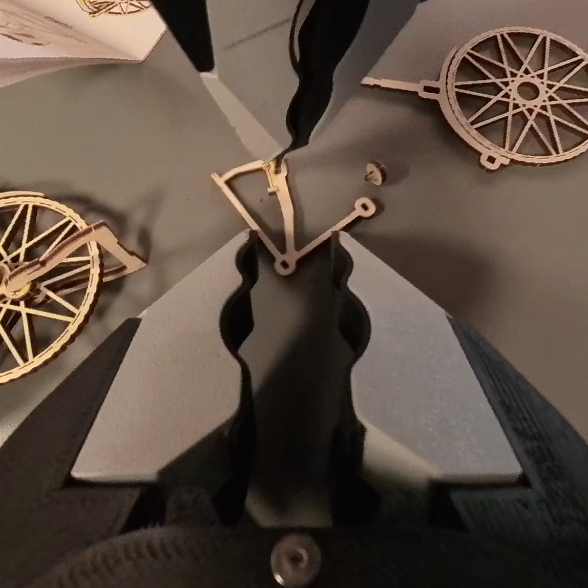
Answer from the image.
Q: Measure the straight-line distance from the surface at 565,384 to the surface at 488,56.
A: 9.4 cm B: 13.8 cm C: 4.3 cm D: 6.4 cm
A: B
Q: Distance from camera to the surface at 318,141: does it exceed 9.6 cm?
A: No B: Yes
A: B
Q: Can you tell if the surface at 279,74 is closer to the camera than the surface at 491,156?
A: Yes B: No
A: A
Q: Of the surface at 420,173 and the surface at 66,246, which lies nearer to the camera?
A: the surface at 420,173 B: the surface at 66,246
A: B
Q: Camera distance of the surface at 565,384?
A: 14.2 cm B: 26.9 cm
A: A
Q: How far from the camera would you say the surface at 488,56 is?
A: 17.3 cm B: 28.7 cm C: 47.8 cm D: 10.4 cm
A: A
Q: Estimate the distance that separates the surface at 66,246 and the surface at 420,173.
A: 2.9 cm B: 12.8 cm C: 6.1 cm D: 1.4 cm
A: B
